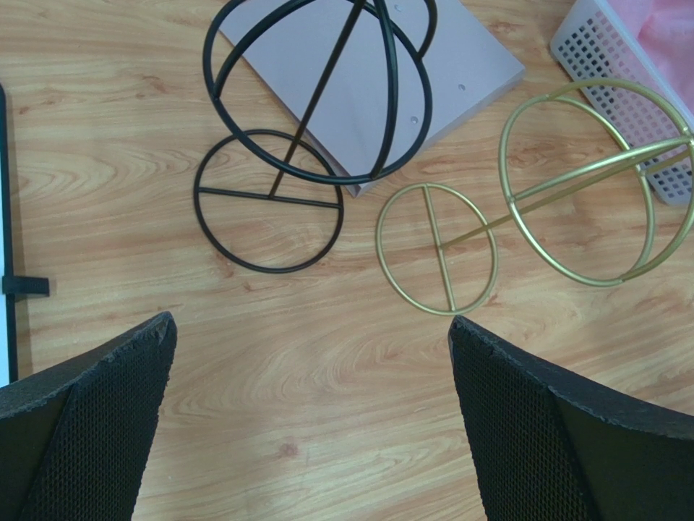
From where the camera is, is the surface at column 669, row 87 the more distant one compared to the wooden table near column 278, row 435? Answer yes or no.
yes
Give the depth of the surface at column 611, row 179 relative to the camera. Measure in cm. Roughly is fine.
64 cm
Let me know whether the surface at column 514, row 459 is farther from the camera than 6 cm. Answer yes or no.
yes
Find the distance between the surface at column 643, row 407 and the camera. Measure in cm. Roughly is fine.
8 cm
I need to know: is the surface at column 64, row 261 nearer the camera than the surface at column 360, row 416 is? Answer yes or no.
yes
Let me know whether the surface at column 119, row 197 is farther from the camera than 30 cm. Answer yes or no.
yes
